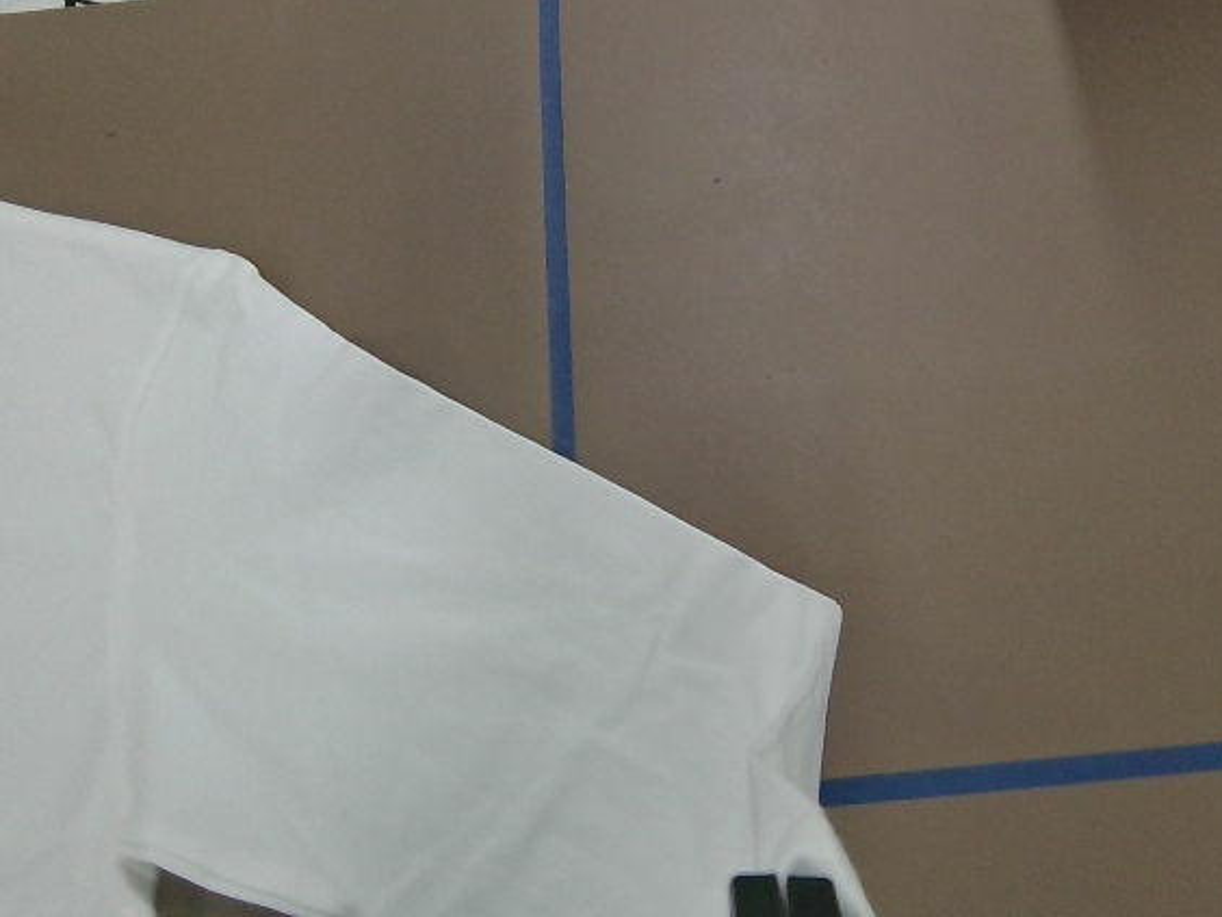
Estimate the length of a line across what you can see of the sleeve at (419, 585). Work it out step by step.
Physical size: about 27.7 cm
Endpoints: (132, 584), (804, 588)
Apparent size = sqrt((804 - 132)^2 + (588 - 584)^2) = 672 px
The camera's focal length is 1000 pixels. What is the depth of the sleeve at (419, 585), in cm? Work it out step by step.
Depth = focal length * physical size / apparent size = 1000 * 27.7 / 672 = 41.2 cm
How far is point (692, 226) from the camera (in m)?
0.458
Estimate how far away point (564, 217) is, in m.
0.462
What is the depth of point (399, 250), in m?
0.460
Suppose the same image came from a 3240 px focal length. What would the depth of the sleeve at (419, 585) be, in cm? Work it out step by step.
Depth = focal length * physical size / apparent size = 3240 * 27.7 / 672 = 133.6 cm
